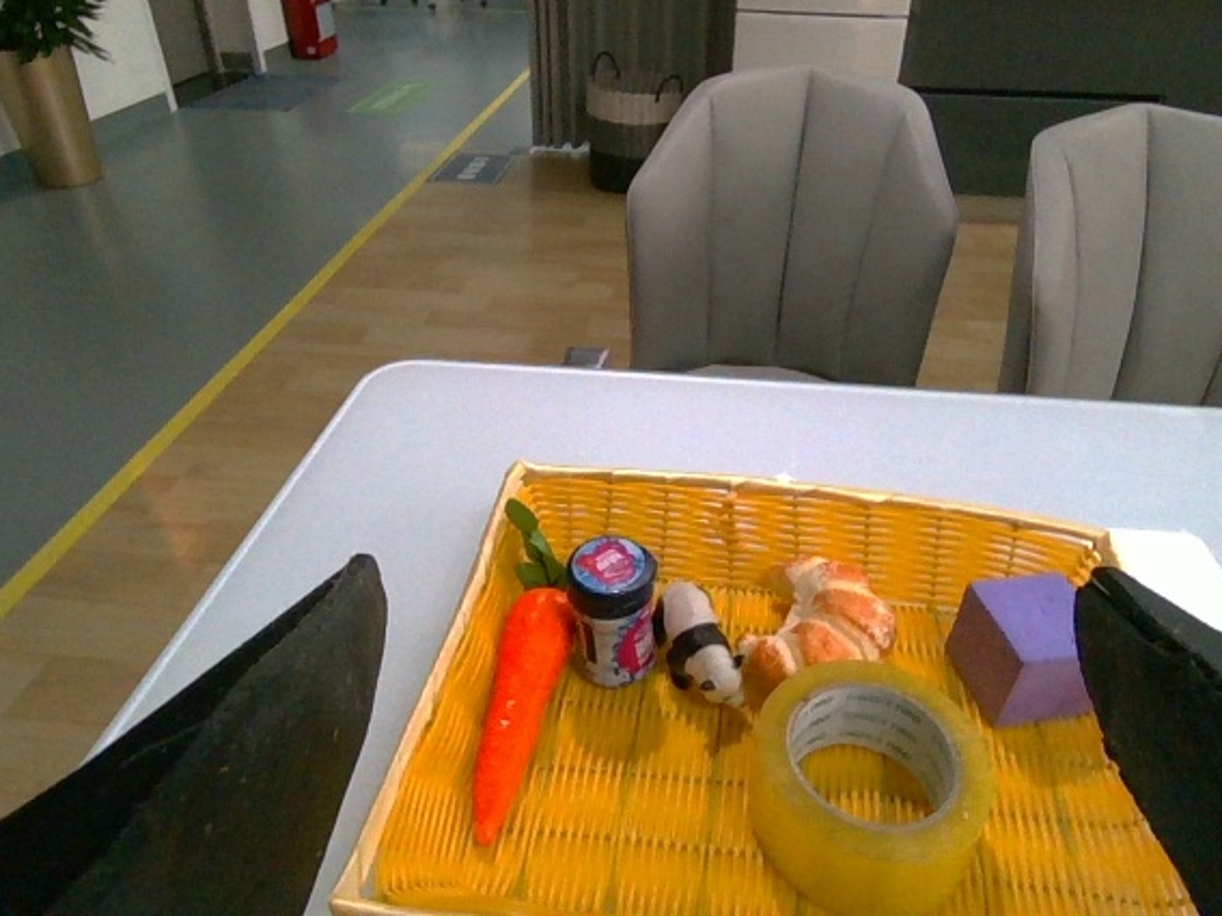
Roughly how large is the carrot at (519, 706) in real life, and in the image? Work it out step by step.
True size ≈ 13.6 cm
Edges: (486, 843), (549, 590)
Size in pixels = sqrt((549 - 486)^2 + (843 - 590)^2) = 261 px
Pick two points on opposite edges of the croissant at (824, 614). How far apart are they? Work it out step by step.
True size ≈ 8.6 cm
Edges: (737, 652), (874, 594)
Size in pixels = sqrt((874 - 737)^2 + (652 - 594)^2) = 149 px
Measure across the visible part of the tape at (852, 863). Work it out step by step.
True size ≈ 11.0 cm
Edges: (751, 788), (992, 788)
Size in pixels = 992 - 751 = 241 px
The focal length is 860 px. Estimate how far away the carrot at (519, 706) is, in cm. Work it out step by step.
Distance from the camera = focal length * true size / size in pixels = 860 * 13.6 / 261 = 44.8 cm
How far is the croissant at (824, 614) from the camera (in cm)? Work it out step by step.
Distance from the camera = focal length * true size / size in pixels = 860 * 8.6 / 149 = 49.6 cm
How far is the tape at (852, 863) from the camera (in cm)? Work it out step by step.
Distance from the camera = focal length * true size / size in pixels = 860 * 11.0 / 241 = 39.3 cm
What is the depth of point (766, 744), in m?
0.414
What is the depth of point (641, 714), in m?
0.486
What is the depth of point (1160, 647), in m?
0.084
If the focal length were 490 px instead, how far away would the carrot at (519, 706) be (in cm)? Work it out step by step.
Distance from the camera = focal length * true size / size in pixels = 490 * 13.6 / 261 = 25.5 cm
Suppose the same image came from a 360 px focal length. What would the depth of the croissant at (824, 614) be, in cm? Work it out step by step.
Distance from the camera = focal length * true size / size in pixels = 360 * 8.6 / 149 = 20.8 cm
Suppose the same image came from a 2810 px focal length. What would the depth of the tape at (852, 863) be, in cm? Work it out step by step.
Distance from the camera = focal length * true size / size in pixels = 2810 * 11.0 / 241 = 128.3 cm
